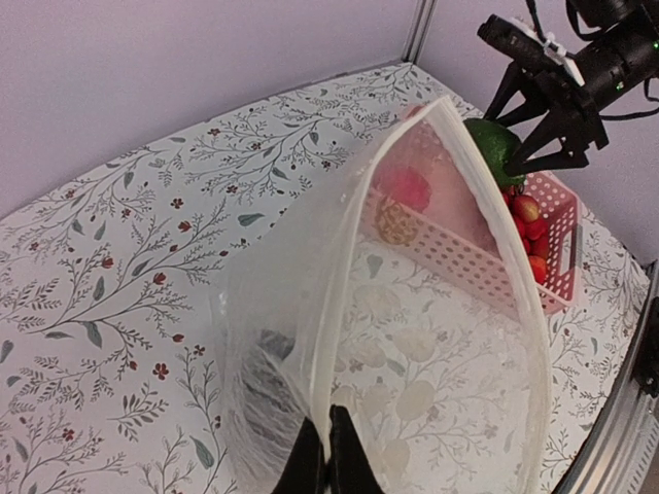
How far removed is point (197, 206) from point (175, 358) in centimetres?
19.4

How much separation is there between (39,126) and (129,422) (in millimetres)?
382

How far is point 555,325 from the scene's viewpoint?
39.4 centimetres

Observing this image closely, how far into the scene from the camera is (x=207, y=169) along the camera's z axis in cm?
45.9

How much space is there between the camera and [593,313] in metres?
0.413

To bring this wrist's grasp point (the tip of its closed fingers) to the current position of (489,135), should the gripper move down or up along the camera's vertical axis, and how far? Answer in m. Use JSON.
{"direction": "up", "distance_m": 0.151}

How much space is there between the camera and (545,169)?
10.72 inches

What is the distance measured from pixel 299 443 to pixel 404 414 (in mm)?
290

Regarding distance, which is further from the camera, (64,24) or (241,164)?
(241,164)

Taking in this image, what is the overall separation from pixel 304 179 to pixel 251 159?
0.083 m

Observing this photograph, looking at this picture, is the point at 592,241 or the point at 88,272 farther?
the point at 592,241

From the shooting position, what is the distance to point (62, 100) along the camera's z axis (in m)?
0.341

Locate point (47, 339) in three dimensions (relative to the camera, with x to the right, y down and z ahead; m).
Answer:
(-0.311, 0.108, 0.298)

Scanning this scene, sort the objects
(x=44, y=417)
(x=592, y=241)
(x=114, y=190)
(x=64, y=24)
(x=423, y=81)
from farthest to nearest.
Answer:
(x=423, y=81) → (x=592, y=241) → (x=114, y=190) → (x=64, y=24) → (x=44, y=417)

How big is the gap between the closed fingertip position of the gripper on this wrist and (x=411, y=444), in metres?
0.270

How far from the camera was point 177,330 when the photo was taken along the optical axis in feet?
1.095

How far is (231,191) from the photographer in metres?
0.442

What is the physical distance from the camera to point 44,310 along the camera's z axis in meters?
0.314

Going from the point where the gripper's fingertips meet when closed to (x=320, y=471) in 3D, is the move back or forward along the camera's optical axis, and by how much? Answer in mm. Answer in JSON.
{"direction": "back", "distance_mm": 29}

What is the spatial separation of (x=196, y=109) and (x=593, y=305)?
2.275 feet

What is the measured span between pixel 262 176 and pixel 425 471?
0.407m

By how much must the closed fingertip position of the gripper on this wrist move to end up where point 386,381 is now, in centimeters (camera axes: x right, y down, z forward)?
(6.1, 9.0, 24.3)

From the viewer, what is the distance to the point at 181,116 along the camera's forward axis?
0.501 m

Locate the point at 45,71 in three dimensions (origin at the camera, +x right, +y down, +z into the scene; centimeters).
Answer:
(-34.1, -20.8, 29.7)

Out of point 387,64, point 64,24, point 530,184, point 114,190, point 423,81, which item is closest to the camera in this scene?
point 64,24

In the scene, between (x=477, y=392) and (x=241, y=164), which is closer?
(x=477, y=392)

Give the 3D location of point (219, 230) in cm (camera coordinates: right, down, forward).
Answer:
(-12.7, -1.5, 40.8)
